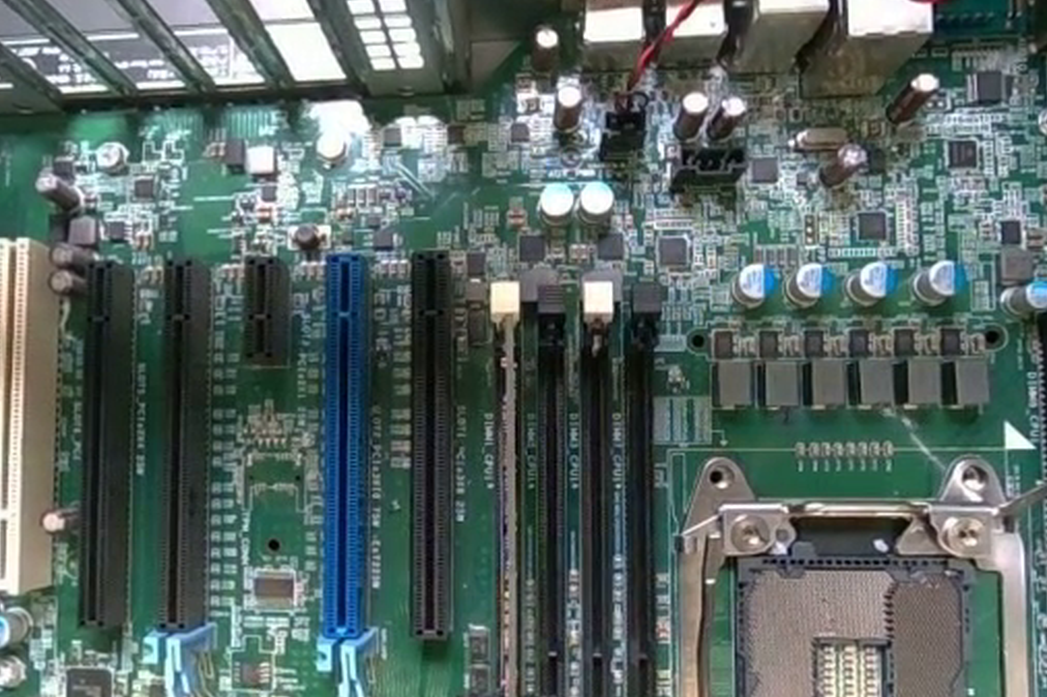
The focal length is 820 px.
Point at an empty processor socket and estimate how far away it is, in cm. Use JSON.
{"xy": [853, 664], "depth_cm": 18.4}
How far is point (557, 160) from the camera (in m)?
0.199
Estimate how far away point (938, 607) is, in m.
0.182
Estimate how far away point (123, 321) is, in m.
0.204
